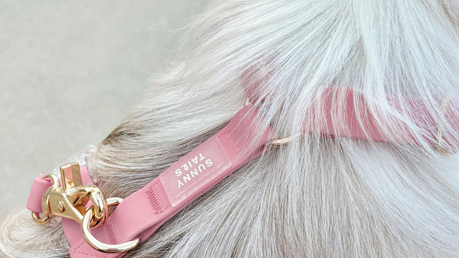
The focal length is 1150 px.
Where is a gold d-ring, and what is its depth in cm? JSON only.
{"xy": [103, 244], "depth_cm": 62.3}
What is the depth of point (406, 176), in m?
0.626
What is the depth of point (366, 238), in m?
0.617
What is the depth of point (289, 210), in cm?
61.8
